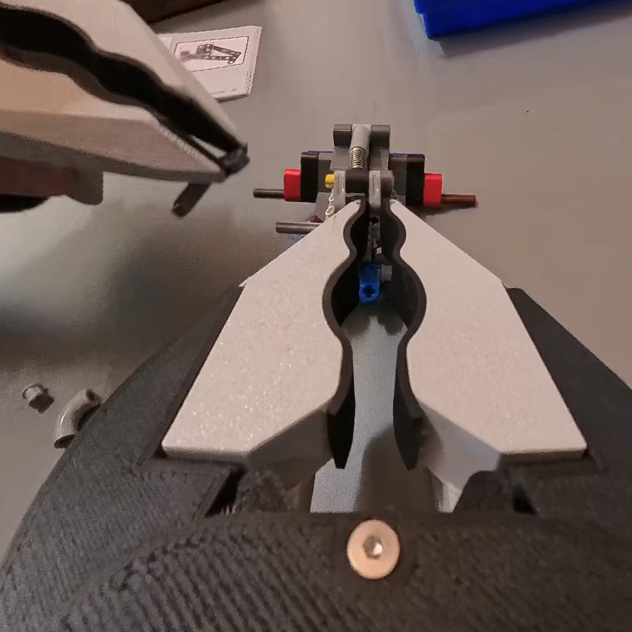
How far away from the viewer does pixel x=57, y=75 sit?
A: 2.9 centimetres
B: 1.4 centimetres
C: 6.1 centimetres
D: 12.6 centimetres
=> D
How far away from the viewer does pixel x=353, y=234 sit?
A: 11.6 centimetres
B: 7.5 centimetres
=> A
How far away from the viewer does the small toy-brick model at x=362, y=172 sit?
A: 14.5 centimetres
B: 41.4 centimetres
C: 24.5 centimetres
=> A
